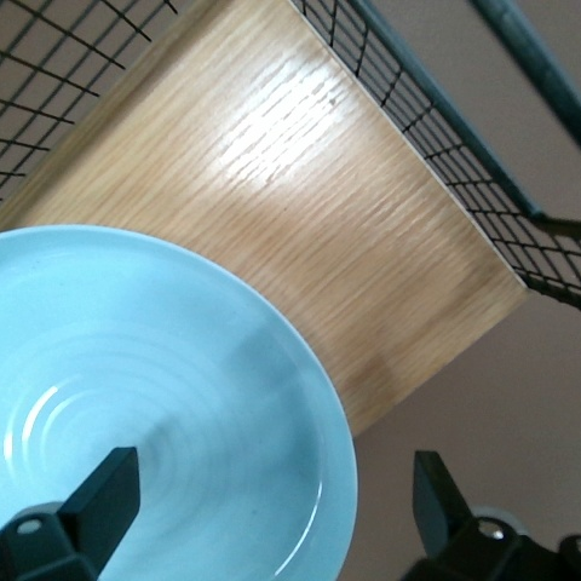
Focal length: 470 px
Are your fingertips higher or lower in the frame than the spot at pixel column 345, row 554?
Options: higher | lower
higher

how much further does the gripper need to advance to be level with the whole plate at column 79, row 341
1.1 centimetres

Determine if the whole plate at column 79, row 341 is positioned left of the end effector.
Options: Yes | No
Yes

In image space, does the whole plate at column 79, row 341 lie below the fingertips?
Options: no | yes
no

